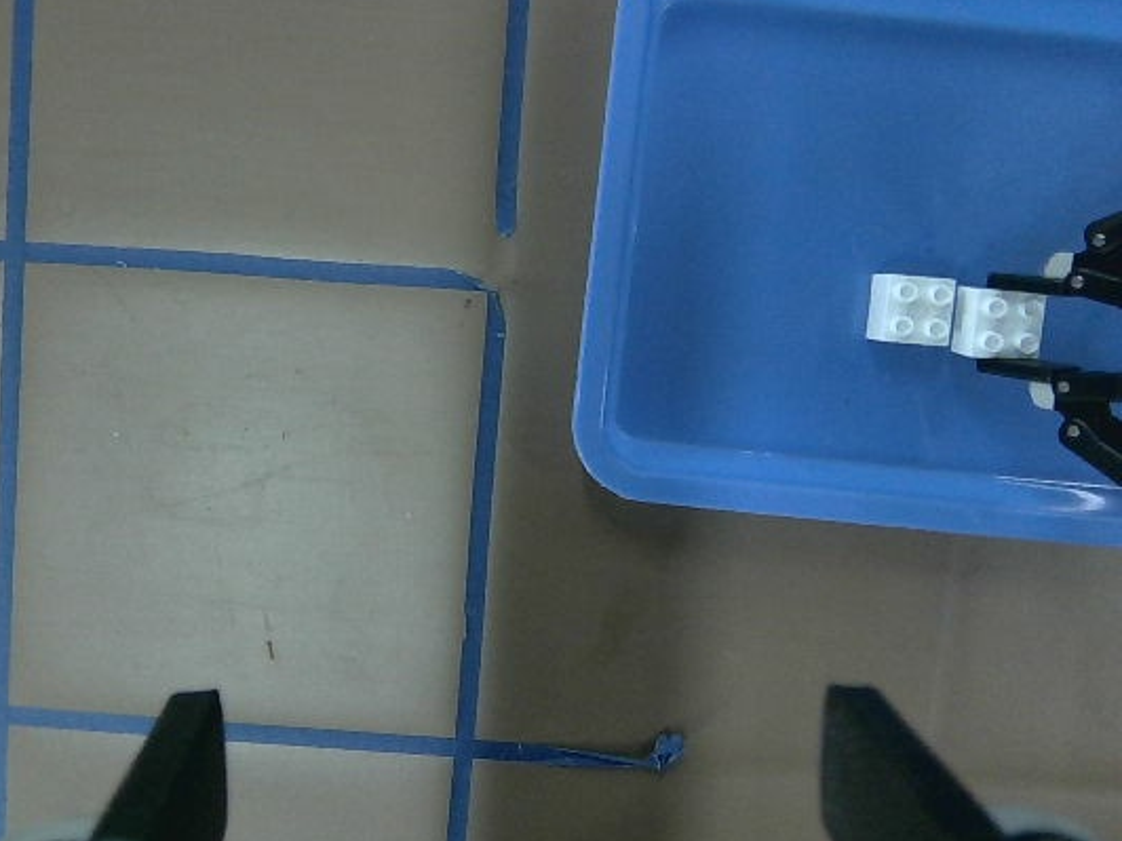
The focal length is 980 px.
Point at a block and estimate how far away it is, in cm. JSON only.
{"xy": [907, 306], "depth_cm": 45.9}
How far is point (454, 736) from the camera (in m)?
0.501
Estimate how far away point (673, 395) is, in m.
0.484
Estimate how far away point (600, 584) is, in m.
0.493
